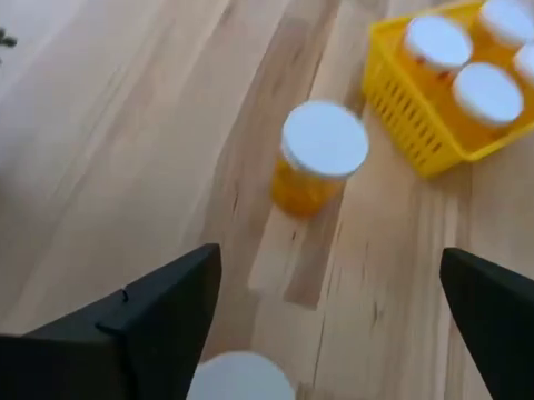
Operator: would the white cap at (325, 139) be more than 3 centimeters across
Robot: yes
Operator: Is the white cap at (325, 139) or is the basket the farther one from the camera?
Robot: basket
